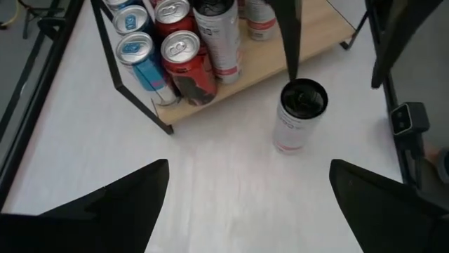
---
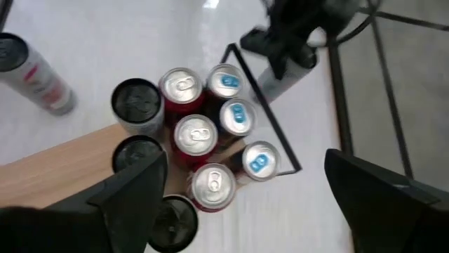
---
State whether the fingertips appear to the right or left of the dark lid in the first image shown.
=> Left
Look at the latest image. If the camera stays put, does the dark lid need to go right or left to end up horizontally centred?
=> Right
